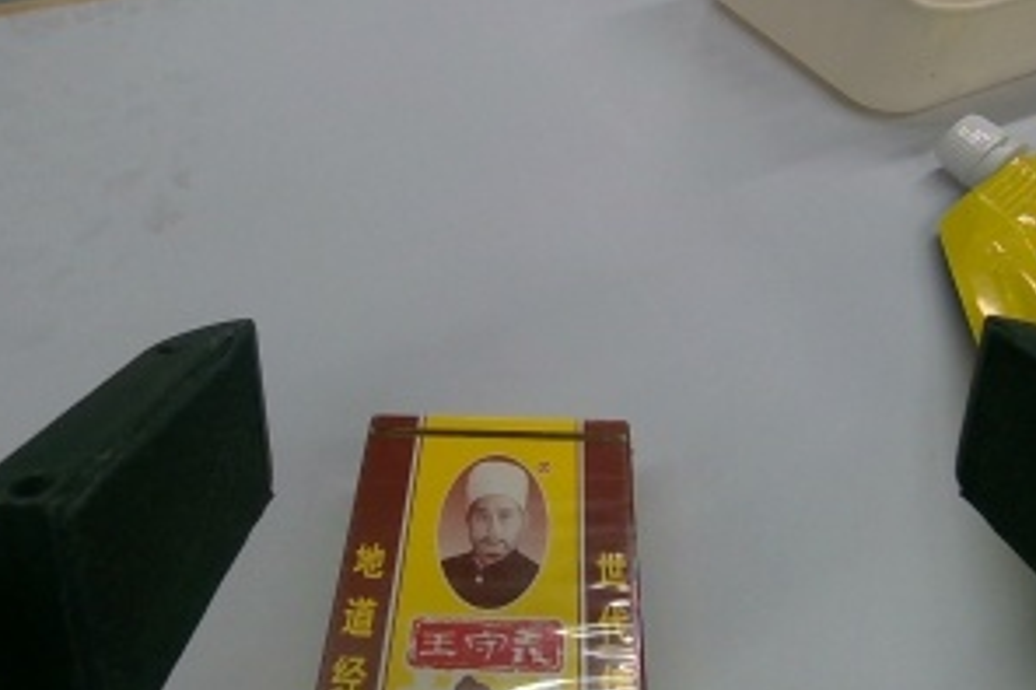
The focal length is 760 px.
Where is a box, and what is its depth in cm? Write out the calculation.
Position in the image: (484, 625)
Opposite edges: (341, 570), (635, 570)
Size in the image = 635 − 341 = 294 px
Actual size ≈ 5.7 cm
Depth = focal length × actual size / size in the image = 760 × 5.7 / 294 = 14.7 cm
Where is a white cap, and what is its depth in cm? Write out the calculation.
Position in the image: (978, 148)
Opposite edges: (954, 126), (996, 169)
Size in the image = √((996 − 954)² + (169 − 126)²) = 60 px
Actual size ≈ 2.0 cm
Depth = focal length × actual size / size in the image = 760 × 2.0 / 60 = 25.3 cm
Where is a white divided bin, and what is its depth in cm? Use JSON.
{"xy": [953, 5], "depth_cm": 24.8}
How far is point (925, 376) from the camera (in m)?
0.208
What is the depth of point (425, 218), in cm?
25.3
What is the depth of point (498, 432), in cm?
16.9
